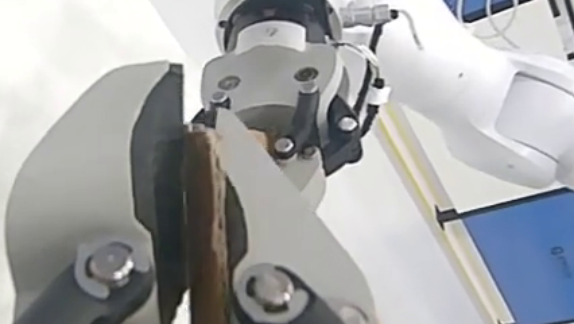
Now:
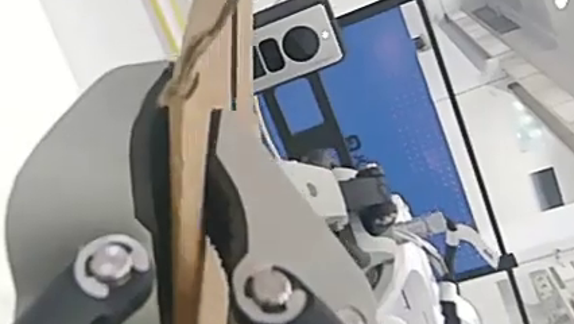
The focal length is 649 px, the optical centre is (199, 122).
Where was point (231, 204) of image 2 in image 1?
on the gripper
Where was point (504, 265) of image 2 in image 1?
out of view
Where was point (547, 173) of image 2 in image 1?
out of view
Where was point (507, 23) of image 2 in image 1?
out of view
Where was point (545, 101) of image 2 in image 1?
out of view
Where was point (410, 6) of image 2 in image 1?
out of view
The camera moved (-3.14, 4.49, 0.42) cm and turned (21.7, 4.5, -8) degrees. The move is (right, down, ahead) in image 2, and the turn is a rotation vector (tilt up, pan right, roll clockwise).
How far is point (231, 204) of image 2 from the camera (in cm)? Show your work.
Same point in image 1: it moves with the camera, so can't triangulate
Estimated depth: about 10.8 cm
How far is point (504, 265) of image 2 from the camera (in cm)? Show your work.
Same point in image 1: out of view, so can't triangulate
Estimated depth: about 330.2 cm
